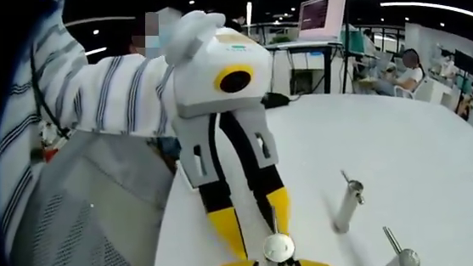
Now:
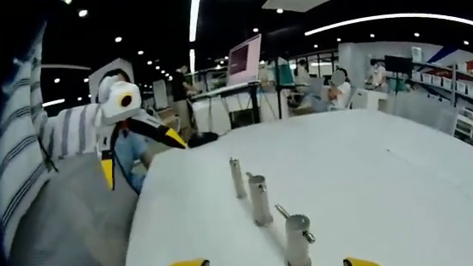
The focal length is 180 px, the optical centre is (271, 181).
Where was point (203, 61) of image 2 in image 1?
[260, 15]
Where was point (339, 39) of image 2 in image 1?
[407, 18]
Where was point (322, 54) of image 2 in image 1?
[387, 29]
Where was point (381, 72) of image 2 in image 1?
[450, 66]
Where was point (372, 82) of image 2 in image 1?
[439, 73]
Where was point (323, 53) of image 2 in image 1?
[388, 28]
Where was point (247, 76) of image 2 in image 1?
[324, 34]
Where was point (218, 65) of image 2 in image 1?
[277, 20]
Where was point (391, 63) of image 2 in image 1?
[460, 59]
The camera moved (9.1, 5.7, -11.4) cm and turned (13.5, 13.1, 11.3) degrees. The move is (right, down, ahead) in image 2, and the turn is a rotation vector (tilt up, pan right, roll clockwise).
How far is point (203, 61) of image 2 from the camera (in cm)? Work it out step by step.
Match in image 1: (260, 15)
Lens distortion: too large to triangulate
Depth by eye ≈ 427.0 cm
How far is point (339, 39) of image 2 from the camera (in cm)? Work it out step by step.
Match in image 1: (407, 18)
Lens distortion: too large to triangulate
Depth by eye ≈ 417.0 cm
